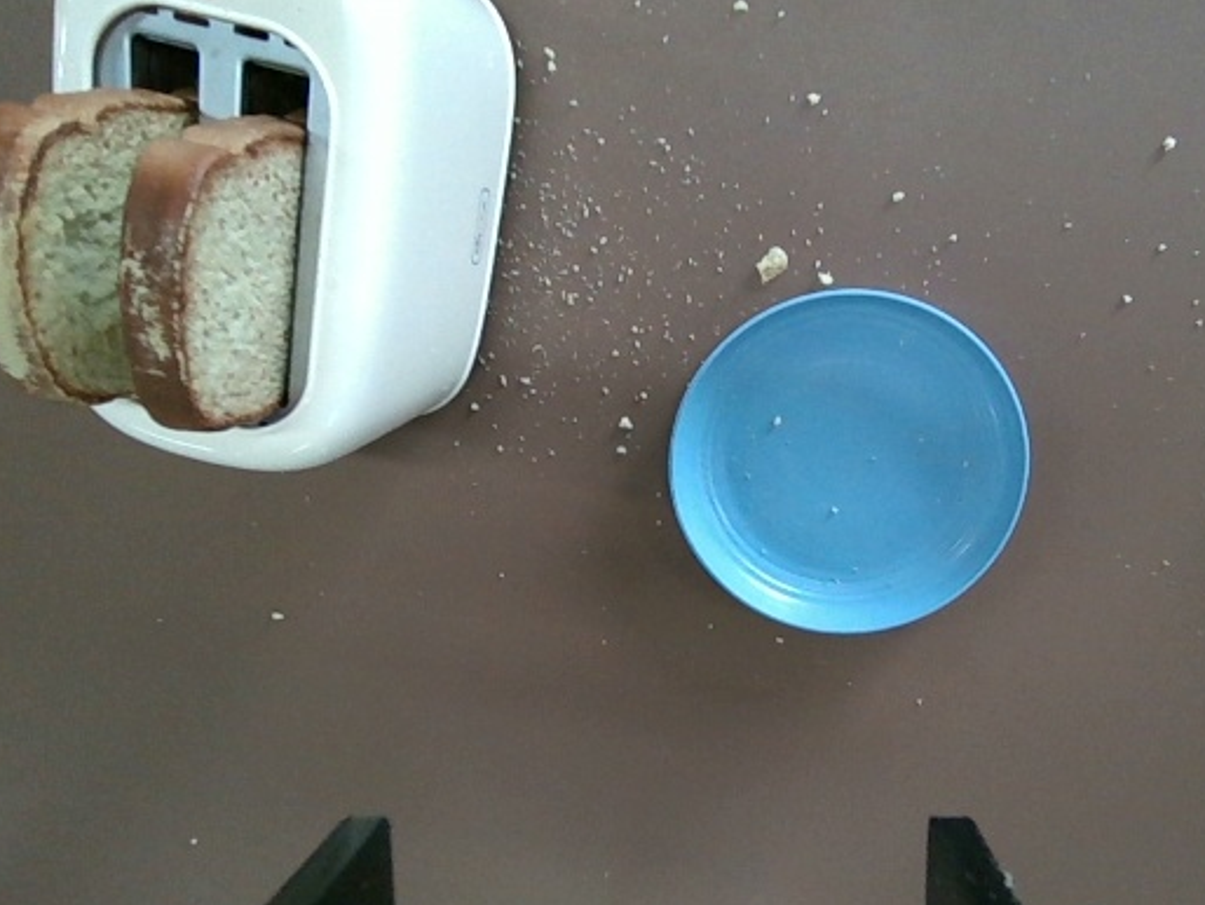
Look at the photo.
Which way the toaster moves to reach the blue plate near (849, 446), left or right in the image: right.
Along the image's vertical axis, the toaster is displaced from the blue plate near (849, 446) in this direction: up.
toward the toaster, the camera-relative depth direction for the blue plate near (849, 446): closer
